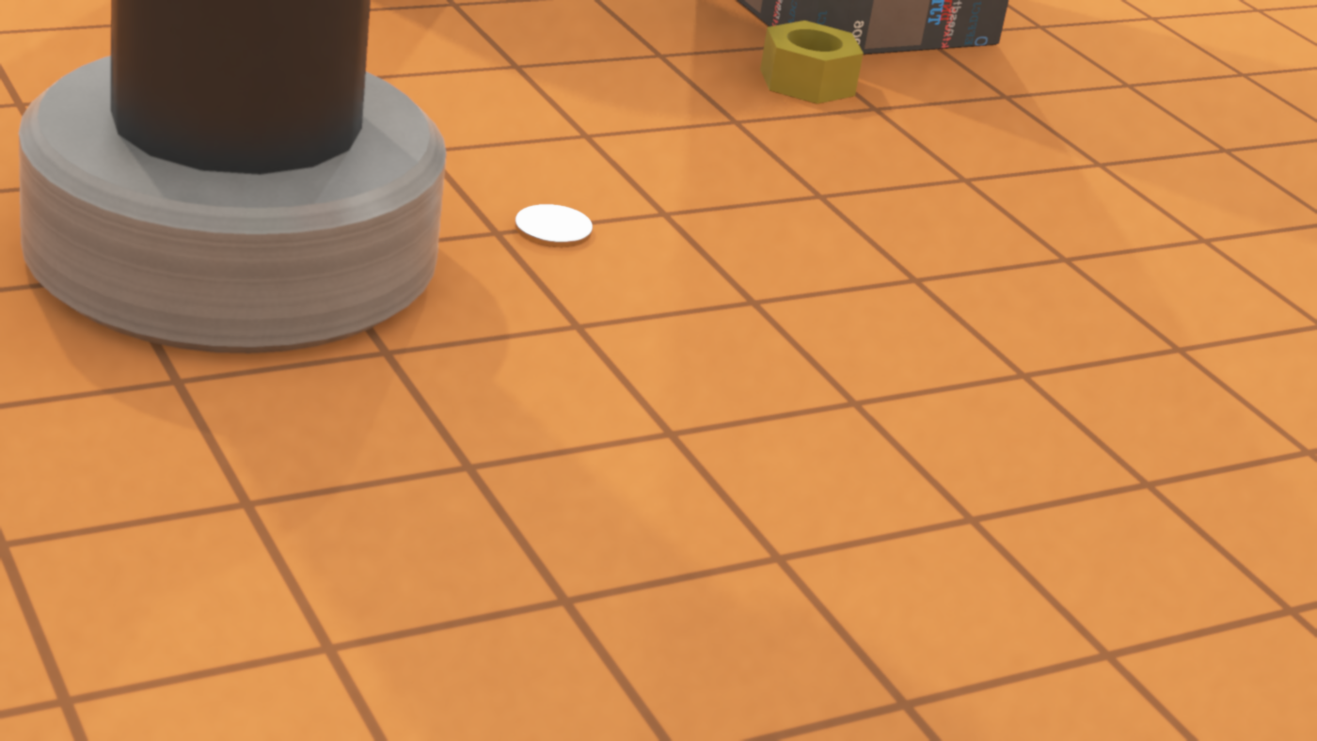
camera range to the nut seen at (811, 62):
61.7 cm.
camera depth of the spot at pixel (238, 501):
41.8 cm.
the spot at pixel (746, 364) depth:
48.9 cm.
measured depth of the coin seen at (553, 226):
53.1 cm.
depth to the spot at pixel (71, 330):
46.4 cm.
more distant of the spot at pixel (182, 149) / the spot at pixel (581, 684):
The spot at pixel (182, 149).
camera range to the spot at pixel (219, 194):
45.1 cm.
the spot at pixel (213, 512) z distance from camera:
41.4 cm.
